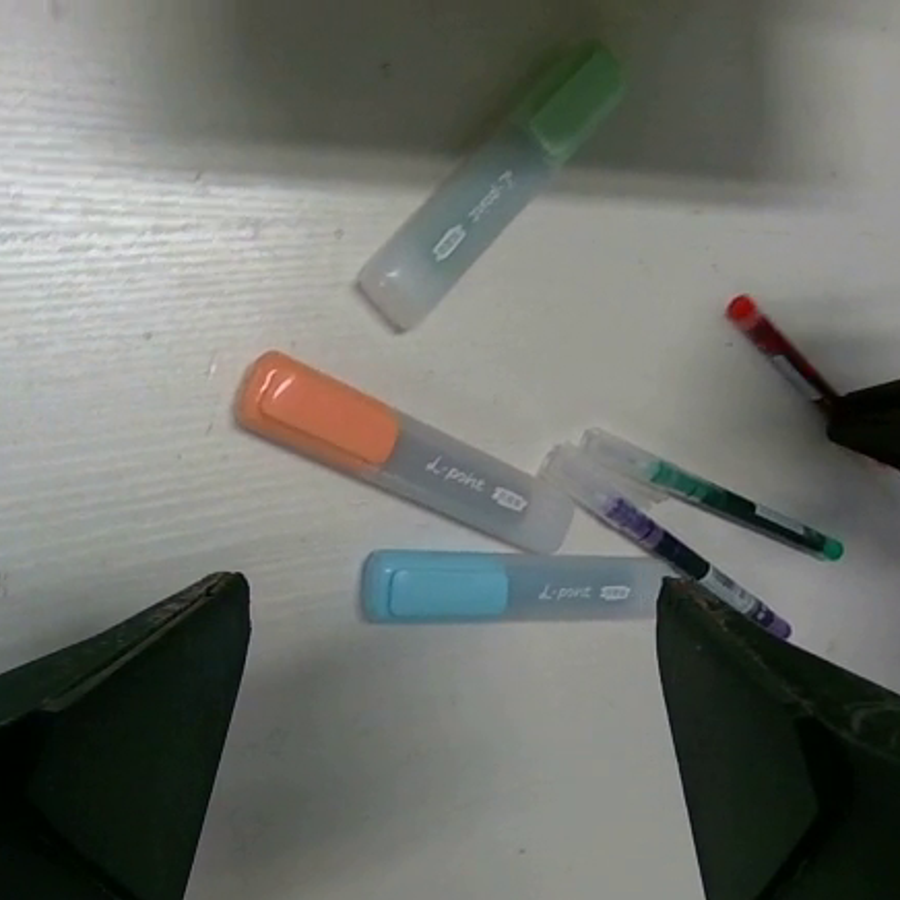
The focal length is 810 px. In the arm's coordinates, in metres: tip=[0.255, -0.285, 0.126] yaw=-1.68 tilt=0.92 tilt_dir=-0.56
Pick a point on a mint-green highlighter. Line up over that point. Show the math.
Mint-green highlighter: pixel (490, 188)
Going straight down, the gripper lands at: (281, 531)
Error right in the image ≈ 0.063 m
Error up in the image ≈ 0.106 m
Image right, in the arm's axes = (cos(yaw), sin(yaw)) = (cos(-1.68), sin(-1.68)) = (-0.109, -0.994)
Image up, in the arm's axes = (-sin(yaw), cos(yaw)) = (0.994, -0.109)
Move = error right * image right + error up * image up = 0.063 * (-0.109, -0.994) + 0.106 * (0.994, -0.109) = (0.098, -0.074) m
Goal = tip + move = (0.255, -0.285) + (0.098, -0.074) = (0.353, -0.359) m
Length of the move = sqrt(0.098^2 + (-0.074)^2) = 0.123 m
Lined up to begin with (within 0.02 m)? 0.123 >= 0.02, so no
